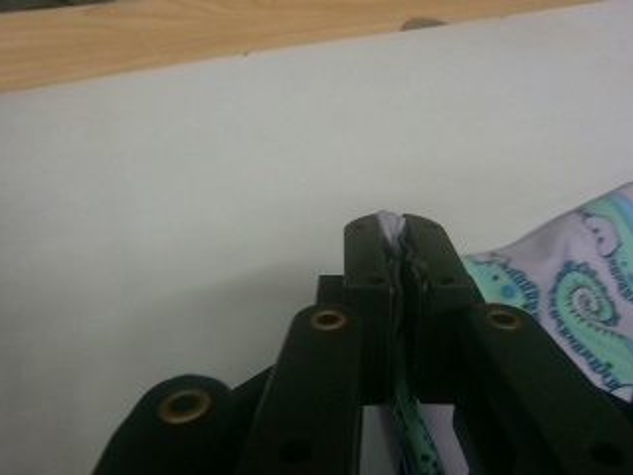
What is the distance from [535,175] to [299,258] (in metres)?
0.147

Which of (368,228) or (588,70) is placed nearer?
(368,228)

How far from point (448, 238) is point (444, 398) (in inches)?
1.41

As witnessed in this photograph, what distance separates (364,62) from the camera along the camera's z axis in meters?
0.274

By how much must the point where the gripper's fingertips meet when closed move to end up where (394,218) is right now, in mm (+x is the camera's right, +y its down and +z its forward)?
(3, -13, 7)

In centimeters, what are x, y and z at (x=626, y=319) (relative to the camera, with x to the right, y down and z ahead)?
(14.3, 3.8, 18.7)

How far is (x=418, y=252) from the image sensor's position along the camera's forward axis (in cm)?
9.1

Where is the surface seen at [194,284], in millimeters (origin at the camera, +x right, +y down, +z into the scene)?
(-52, 20, 189)

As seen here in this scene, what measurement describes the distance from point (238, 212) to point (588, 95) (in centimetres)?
25.0

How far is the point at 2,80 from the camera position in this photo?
0.855ft

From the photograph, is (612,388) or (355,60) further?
(355,60)

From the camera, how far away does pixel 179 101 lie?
0.241 meters

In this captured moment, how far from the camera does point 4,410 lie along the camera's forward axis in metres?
0.159

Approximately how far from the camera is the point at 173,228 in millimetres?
201

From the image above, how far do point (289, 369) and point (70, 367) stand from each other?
0.140 m

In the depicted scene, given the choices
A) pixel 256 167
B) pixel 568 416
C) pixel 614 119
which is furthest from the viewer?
pixel 614 119

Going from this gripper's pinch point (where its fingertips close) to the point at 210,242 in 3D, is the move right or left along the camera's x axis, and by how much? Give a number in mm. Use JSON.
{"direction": "left", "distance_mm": 66}

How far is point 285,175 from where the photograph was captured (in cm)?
22.2

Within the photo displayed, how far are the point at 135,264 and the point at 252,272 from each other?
0.049m

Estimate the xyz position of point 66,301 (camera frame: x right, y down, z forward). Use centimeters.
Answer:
(-10.0, 2.6, 18.0)

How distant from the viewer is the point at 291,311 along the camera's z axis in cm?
18.6

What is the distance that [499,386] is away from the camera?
0.059 meters

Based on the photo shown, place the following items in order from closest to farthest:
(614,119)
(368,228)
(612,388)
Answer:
(368,228)
(612,388)
(614,119)

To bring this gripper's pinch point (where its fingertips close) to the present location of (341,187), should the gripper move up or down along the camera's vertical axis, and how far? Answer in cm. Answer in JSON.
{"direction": "up", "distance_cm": 3.4}

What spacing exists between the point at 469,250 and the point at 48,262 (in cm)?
18.9

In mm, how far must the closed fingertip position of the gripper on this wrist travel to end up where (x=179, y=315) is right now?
105

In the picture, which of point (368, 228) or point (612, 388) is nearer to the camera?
point (368, 228)
